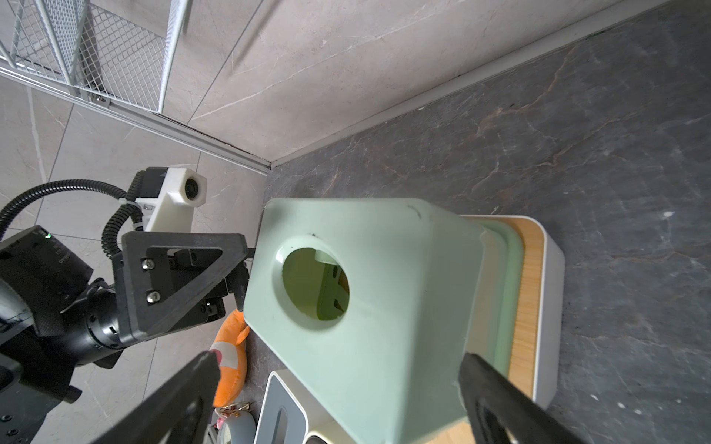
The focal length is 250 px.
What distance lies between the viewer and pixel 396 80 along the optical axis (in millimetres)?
366

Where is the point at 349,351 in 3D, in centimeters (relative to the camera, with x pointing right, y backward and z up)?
(0.3, -12.3, -5.9)

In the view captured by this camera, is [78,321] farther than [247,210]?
No

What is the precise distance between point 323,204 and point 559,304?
0.202 m

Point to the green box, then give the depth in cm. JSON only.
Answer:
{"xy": [384, 307], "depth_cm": 11.4}

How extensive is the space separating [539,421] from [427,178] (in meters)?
0.297

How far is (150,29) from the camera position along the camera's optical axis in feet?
1.162

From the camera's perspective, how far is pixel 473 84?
31.2 centimetres

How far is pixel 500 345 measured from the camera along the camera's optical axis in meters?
0.148

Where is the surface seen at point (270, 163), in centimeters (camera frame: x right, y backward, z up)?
(-22.9, -78.7, 17.4)

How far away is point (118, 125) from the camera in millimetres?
582

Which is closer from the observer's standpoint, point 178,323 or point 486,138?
point 178,323

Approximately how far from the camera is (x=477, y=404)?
8.4cm

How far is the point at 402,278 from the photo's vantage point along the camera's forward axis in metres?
0.110

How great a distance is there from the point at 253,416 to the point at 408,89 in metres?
0.670

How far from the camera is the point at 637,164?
197 mm

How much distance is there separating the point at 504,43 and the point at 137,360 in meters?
0.895

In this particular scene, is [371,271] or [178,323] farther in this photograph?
[178,323]
